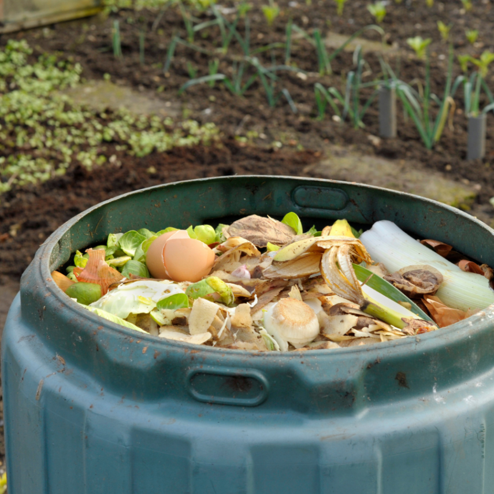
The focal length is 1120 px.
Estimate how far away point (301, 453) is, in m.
0.84
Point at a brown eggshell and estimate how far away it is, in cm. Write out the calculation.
Position in the image: (186, 259)
Edges: (149, 249), (211, 266)
Size in the image = √((211 − 149)² + (266 − 249)²) = 64 px
Real size ≈ 6.3 cm
Depth = focal length × real size ÷ size in the image = 1120 × 6.3 ÷ 64 = 110.2 cm
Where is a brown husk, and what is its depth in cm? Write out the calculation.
Position in the image: (261, 230)
Edges: (225, 228), (296, 234)
Size in the image = √((296 − 225)² + (234 − 228)²) = 71 px
Real size ≈ 7.3 cm
Depth = focal length × real size ÷ size in the image = 1120 × 7.3 ÷ 71 = 115.2 cm
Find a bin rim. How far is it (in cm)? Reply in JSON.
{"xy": [461, 327], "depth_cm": 88.5}
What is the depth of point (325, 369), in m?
0.85
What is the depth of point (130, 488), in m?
0.87
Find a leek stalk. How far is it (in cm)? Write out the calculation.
Position in the image: (418, 254)
Edges: (367, 230), (493, 303)
Size in the image = √((493 − 367)² + (303 − 230)²) = 146 px
Real size ≈ 14.3 cm
Depth = focal length × real size ÷ size in the image = 1120 × 14.3 ÷ 146 = 109.7 cm
